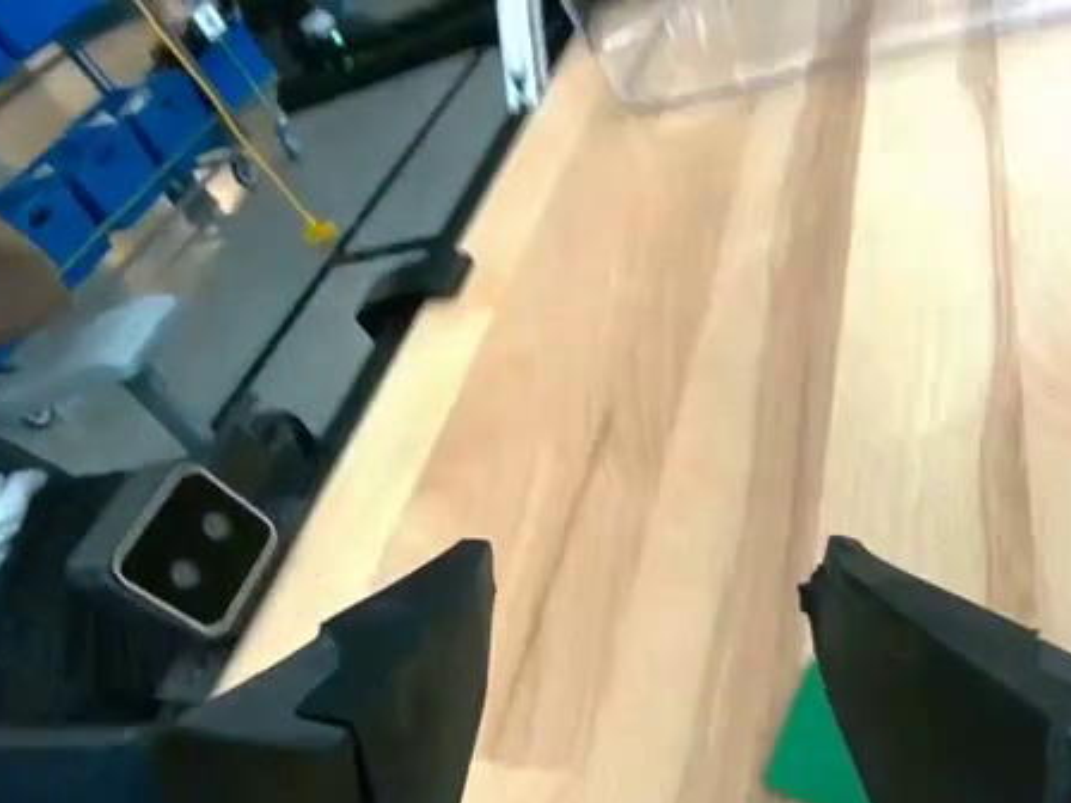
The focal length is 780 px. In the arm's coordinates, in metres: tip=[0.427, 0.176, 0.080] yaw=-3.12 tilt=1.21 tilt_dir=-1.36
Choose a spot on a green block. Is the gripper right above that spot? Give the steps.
Green block: at (814, 775)
Going straight down, the gripper lands at: (806, 769)
Offset right in the image ≈ 0.001 m
Offset up in the image ≈ -0.001 m
Image right, in the arm's axes = (cos(yaw), sin(yaw)) = (cos(-3.12), sin(-3.12)) = (-1.000, -0.022)
Image up, in the arm's axes = (-sin(yaw), cos(yaw)) = (0.022, -1.000)
Move = offset right · image right + offset up · image up = 0.001 · (-1.000, -0.022) + (-0.001) · (0.022, -1.000) = (-0.001, 0.001) m
New position = tip + move = (0.427, 0.176) + (-0.001, 0.001) = (0.426, 0.177) m
Length of the move = √((-0.001)² + 0.001²) = 0.001 m
Lined up (within 0.02 m)? 0.001 < 0.02, so yes
